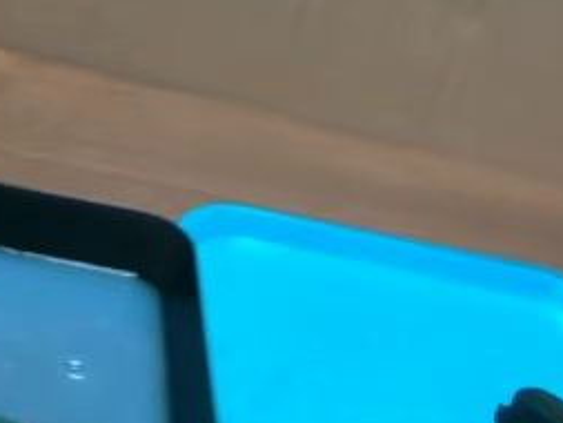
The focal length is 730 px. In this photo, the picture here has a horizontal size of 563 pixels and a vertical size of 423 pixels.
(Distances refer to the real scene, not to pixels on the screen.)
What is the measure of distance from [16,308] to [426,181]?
396 mm

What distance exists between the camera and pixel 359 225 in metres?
0.53

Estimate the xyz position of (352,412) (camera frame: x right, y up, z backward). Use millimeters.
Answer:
(32, -95, -362)

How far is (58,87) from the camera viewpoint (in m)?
0.54

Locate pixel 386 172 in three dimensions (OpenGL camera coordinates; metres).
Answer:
(0.083, 0.033, -0.617)

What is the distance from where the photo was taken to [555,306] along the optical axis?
518mm

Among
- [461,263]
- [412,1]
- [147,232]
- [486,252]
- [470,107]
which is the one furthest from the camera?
[470,107]

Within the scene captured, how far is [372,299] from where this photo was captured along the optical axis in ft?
1.47

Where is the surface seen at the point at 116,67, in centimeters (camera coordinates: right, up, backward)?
(-14.2, 12.4, -60.4)

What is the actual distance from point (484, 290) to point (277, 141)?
19.5 centimetres

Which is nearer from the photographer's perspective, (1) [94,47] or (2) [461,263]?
(2) [461,263]

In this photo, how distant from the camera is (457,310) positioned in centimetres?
47.4

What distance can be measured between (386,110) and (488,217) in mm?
132

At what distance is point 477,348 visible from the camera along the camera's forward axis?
1.465 feet

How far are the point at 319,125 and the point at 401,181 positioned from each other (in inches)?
3.54

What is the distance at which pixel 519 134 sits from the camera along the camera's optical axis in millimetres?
716

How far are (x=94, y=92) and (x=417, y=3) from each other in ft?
0.92

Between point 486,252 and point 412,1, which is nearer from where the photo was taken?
point 486,252

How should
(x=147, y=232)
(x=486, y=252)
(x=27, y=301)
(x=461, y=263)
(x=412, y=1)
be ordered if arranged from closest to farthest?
1. (x=27, y=301)
2. (x=147, y=232)
3. (x=461, y=263)
4. (x=486, y=252)
5. (x=412, y=1)

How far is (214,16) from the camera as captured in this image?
1.954ft

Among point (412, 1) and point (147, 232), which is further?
point (412, 1)

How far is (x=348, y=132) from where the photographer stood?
26.25 inches

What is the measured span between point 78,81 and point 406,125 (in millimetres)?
302
